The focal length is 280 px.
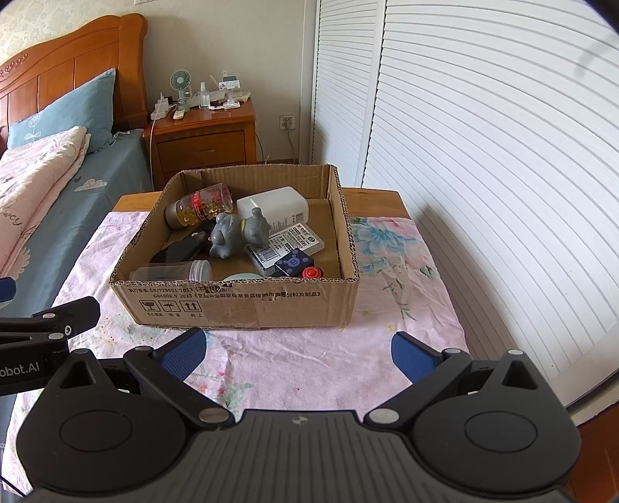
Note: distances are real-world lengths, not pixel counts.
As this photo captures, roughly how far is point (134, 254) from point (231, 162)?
3.196 feet

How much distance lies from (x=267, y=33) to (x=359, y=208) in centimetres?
123.1

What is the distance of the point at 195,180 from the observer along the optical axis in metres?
0.430

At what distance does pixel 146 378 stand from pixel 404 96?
2.268 feet

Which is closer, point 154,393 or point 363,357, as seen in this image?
point 154,393

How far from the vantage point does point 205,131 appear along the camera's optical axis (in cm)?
102.8

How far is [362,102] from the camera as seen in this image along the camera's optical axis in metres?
0.788

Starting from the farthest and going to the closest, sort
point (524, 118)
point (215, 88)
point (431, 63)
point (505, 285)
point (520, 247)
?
point (215, 88), point (431, 63), point (505, 285), point (520, 247), point (524, 118)

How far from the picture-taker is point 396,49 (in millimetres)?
506

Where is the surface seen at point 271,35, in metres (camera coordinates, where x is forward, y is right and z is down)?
(1.082, -0.142, -1.136)

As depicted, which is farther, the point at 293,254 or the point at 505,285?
the point at 505,285

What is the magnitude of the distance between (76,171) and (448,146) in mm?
1160

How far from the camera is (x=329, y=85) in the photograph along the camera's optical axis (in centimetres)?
108.1

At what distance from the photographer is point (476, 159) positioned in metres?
0.386

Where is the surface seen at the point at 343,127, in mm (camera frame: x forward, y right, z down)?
(1007, 168, -531)

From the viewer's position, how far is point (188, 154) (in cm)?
108.5

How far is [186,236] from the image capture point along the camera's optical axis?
0.372m
